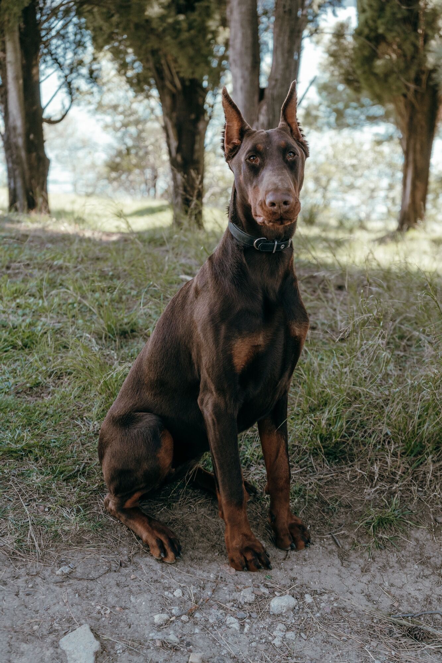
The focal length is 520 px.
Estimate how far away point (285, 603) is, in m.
2.203
